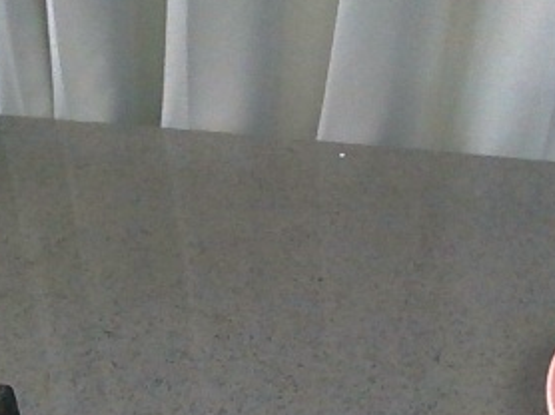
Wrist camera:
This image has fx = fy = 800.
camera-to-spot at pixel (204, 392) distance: 45 centimeters
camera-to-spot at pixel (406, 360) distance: 47 centimeters
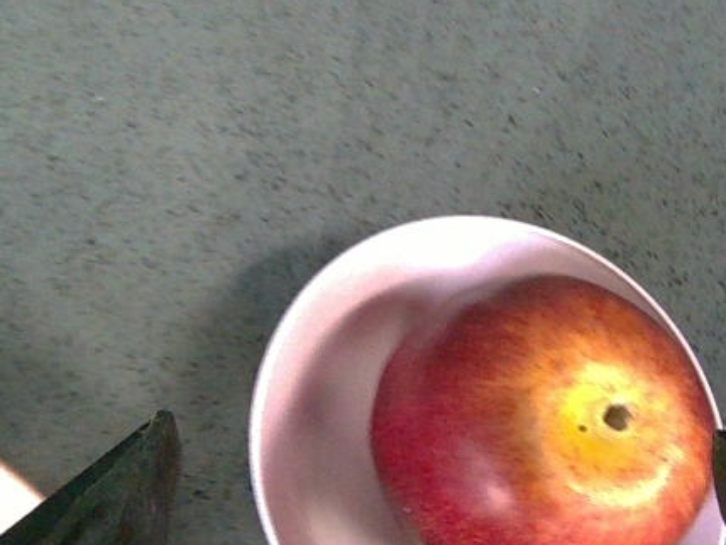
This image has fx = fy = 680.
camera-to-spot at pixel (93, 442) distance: 19 centimeters
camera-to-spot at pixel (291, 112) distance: 25 centimeters
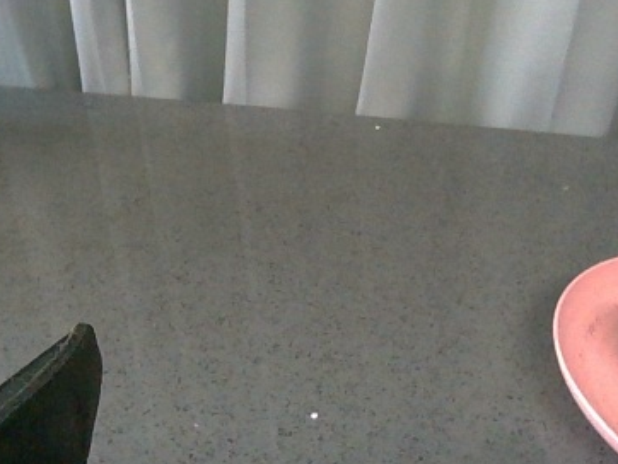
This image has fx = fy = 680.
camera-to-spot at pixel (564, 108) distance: 70 centimeters
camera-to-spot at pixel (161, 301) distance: 48 centimeters
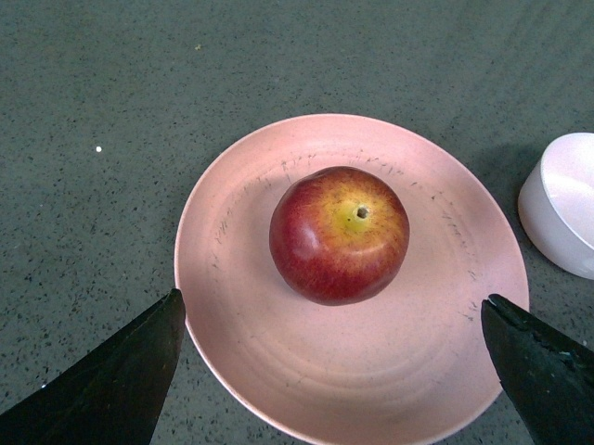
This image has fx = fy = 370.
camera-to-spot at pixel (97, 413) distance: 7 centimeters
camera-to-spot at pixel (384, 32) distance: 40 centimeters
